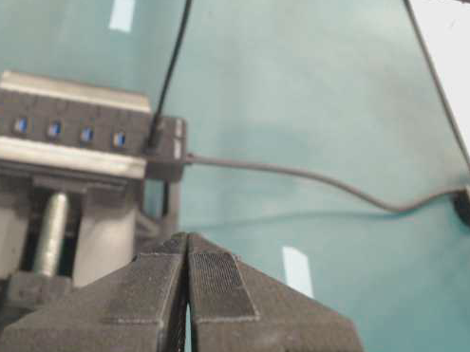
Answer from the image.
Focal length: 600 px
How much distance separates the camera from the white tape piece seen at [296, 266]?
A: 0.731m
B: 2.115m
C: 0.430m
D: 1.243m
C
